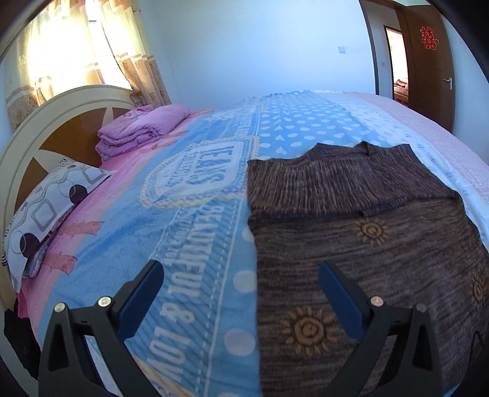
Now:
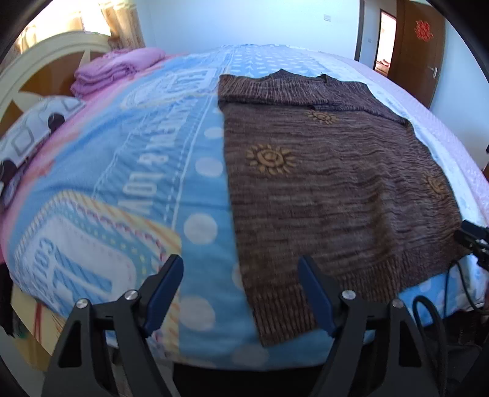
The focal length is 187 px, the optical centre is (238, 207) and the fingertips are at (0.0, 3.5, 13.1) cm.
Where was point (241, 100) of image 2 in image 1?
[276, 217]
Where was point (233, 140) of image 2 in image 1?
[268, 301]
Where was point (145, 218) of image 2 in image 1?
[176, 383]
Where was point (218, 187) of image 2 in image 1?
[249, 370]
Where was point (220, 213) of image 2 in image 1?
[250, 394]
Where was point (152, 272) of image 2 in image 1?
out of view
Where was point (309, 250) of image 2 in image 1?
out of view
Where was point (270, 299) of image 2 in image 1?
out of view
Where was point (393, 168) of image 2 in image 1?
[442, 302]
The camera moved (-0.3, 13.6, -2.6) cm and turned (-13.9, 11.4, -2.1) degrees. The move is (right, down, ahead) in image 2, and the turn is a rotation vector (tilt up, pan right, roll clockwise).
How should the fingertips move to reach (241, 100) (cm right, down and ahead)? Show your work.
Same point in image 1: (276, 217)
Lens distortion: too large to triangulate
Depth by eye ≈ 28.3 cm
Right of the camera ≈ 0.5 cm
Down from the camera ≈ -18.5 cm
From the fingertips = (right, down, depth) − fingertips = (0.5, -18.5, 28.3) − (0.0, 3.5, 13.1) = (0.5, -22.0, 15.2) cm
Between the fingers? no
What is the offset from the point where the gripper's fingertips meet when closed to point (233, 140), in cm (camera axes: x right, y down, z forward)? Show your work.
Same point in image 1: (268, 301)
Lens distortion: too large to triangulate
Depth by eye ≈ 22.2 cm
Right of the camera ≈ -0.6 cm
Down from the camera ≈ -8.4 cm
From the fingertips = (right, down, depth) − fingertips = (-0.6, -8.4, 22.2) − (0.0, 3.5, 13.1) = (-0.6, -11.9, 9.1) cm
Between the fingers? no
